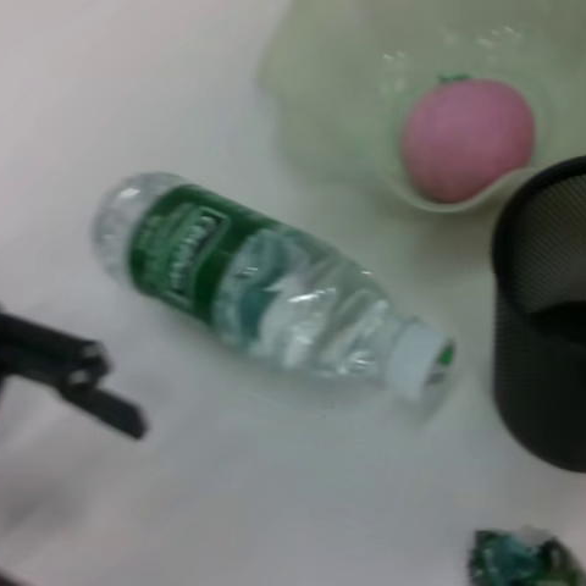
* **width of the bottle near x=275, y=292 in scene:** 2.3 inches
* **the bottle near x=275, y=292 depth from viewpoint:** 12.2 inches
